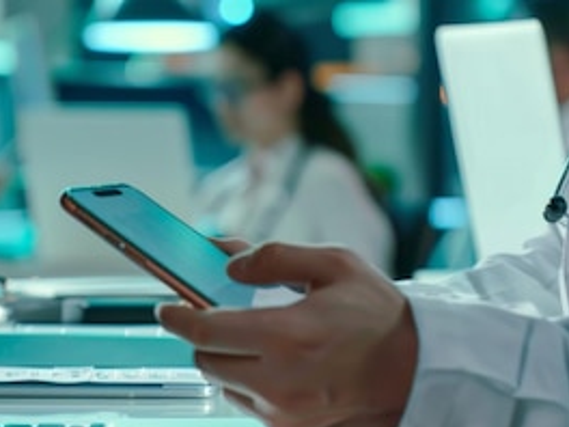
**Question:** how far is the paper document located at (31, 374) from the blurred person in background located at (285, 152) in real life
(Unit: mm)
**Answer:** 2632 mm

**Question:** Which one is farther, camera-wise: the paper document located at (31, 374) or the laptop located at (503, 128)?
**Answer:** The laptop

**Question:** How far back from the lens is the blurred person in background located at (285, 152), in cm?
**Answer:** 420.4 cm

